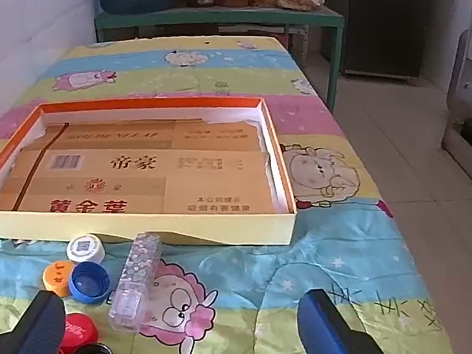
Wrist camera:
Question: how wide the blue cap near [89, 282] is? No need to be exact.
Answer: 3 cm.

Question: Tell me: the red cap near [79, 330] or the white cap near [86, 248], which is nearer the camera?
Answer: The red cap.

